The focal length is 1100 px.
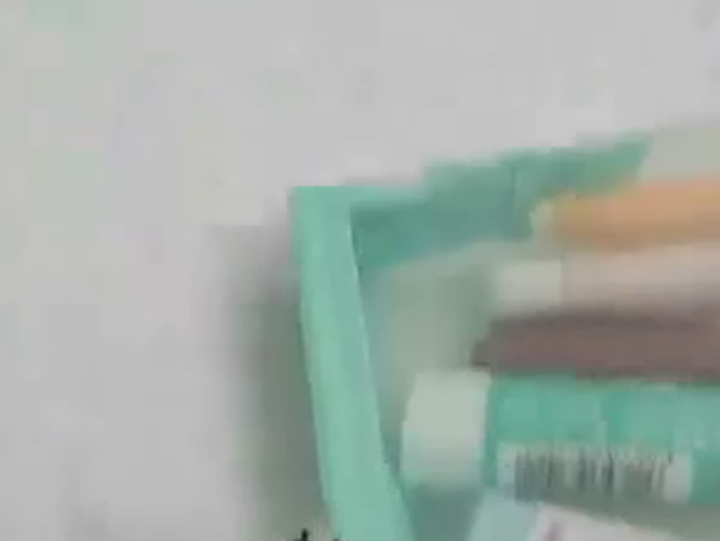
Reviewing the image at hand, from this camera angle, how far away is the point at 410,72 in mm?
250

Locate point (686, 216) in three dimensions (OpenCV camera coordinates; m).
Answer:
(0.064, -0.010, 0.216)

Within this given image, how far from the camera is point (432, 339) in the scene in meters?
0.215

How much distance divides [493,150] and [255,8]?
7.5 cm

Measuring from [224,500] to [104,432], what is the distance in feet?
0.097

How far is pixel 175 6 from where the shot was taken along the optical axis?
0.275 m

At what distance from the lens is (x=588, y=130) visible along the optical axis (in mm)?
232

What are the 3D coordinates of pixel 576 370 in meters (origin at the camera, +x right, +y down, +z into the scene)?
(0.040, 0.018, 0.202)

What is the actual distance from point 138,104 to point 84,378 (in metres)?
0.071

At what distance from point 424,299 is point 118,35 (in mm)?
108

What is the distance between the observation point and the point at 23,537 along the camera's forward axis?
20.5 centimetres

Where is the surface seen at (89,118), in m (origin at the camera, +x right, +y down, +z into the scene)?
(-0.062, -0.035, 0.259)

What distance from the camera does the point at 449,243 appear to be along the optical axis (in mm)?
225

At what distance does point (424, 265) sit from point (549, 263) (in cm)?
2.5

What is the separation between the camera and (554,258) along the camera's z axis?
8.64 inches

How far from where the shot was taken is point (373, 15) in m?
0.262

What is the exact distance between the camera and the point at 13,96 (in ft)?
0.878

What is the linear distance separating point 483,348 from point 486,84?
65 mm
